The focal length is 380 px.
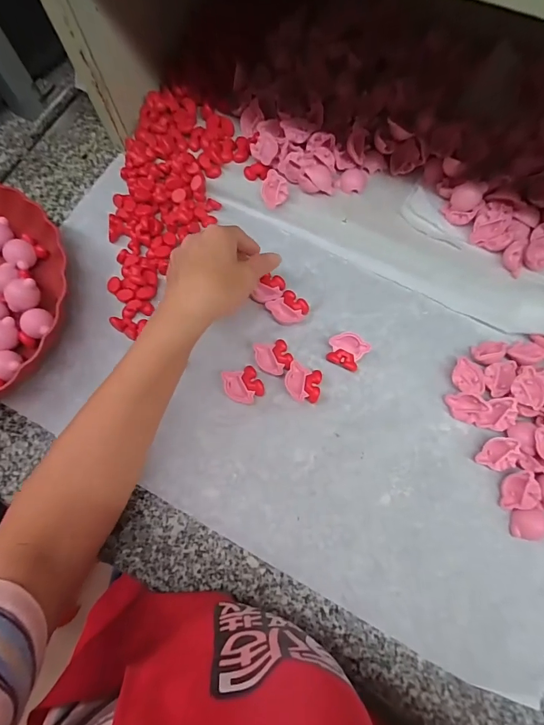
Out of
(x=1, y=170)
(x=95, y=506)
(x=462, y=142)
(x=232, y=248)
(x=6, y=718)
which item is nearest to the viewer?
(x=6, y=718)

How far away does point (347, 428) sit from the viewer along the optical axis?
358 mm

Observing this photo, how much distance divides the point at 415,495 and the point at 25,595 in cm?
29.5

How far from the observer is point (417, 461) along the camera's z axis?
0.349 meters

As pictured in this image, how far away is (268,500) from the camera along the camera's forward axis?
339 millimetres

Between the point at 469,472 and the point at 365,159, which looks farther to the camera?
the point at 365,159

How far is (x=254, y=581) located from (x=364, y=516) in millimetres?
109

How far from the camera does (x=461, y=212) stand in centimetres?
39.3

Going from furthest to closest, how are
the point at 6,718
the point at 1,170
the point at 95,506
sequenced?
1. the point at 1,170
2. the point at 95,506
3. the point at 6,718

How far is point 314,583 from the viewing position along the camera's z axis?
0.319m

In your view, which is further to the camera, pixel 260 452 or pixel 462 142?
pixel 462 142

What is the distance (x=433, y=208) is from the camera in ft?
1.327

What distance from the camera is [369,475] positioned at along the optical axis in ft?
1.127

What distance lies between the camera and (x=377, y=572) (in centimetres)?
31.8

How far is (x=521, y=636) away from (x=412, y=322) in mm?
285

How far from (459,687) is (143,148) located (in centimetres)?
58.8

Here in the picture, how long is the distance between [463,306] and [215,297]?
25.4 cm

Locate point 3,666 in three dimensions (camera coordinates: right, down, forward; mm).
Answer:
(-130, 148, 185)

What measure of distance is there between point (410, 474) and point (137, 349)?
258 mm

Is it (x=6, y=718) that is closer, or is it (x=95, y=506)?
(x=6, y=718)

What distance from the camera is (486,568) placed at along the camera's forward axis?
1.050 feet

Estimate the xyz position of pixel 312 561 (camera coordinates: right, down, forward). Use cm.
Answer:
(3.5, 17.1, 32.4)

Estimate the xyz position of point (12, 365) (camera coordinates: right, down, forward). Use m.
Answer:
(-0.235, 0.003, 0.353)
